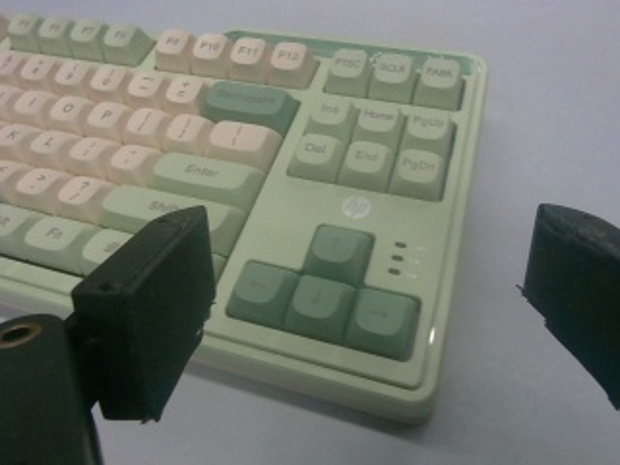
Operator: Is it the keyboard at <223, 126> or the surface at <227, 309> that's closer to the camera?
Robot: The surface at <227, 309> sits closer.
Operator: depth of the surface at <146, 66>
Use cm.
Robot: Looks like 20.3 cm.
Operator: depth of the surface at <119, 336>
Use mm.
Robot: Roughly 68 mm from the viewpoint.
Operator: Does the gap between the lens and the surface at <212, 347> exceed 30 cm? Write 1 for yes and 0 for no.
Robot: 0
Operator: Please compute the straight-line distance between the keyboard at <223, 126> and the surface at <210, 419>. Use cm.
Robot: It comes to 10.6 cm.
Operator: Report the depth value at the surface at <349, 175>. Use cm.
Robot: It's 15.0 cm away.
